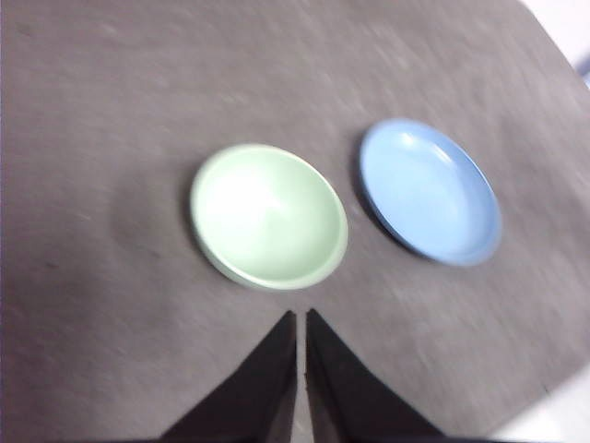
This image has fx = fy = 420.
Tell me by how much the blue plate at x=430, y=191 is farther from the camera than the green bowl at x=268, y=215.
13.3 cm
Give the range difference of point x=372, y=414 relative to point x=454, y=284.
-40.8 cm
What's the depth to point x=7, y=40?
38.3 cm
